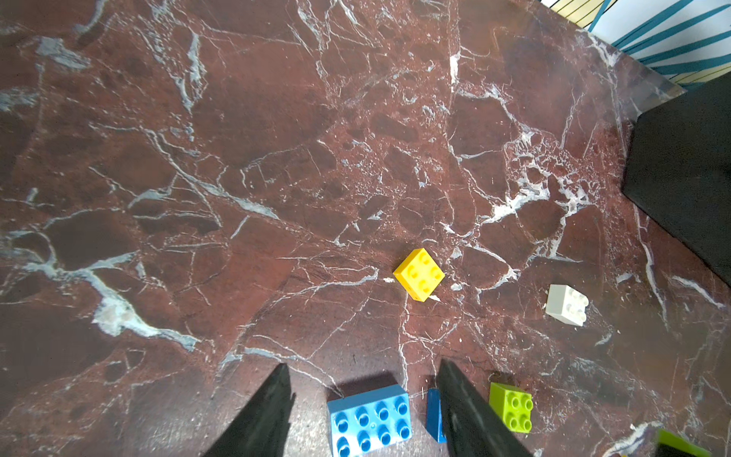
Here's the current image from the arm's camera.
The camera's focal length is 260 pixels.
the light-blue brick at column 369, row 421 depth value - 8 in
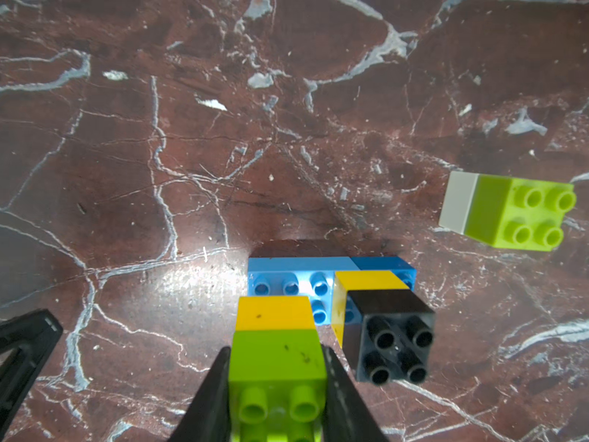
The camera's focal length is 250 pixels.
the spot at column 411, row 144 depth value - 6 in
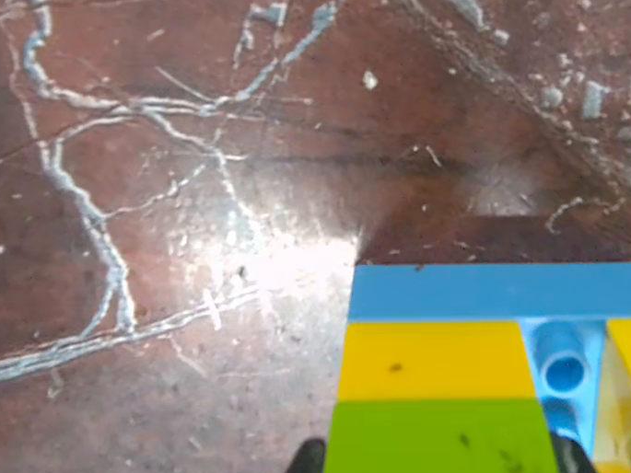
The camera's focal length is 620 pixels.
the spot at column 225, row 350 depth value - 6 in
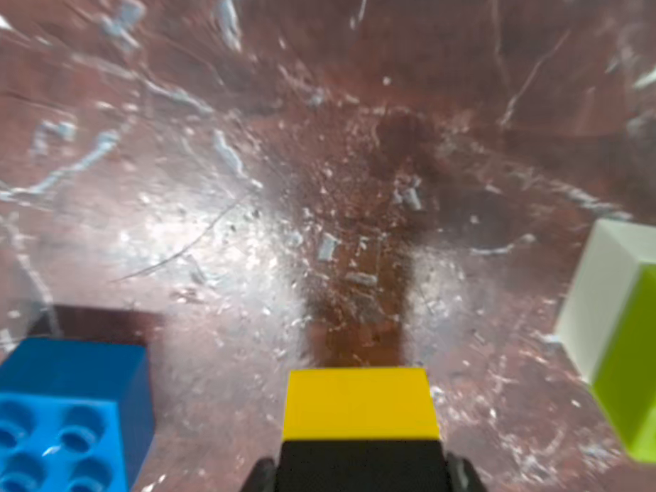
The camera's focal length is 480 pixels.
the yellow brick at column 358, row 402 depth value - 4 in
